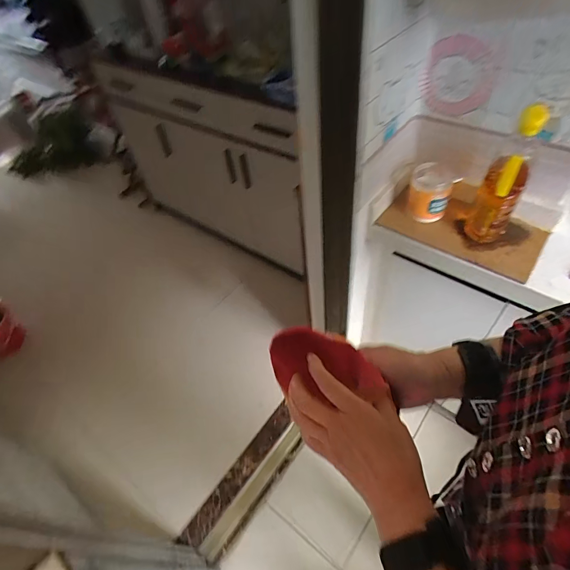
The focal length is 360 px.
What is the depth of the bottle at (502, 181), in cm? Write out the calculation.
Edge pixels: (540, 102), (476, 243)
Physical size: about 28.6 cm
Size in pixels = sqrt((540 - 476)^2 + (243 - 102)^2) = 155 px
Distance = focal length * physical size / size in pixels = 360 * 28.6 / 155 = 66.4 cm
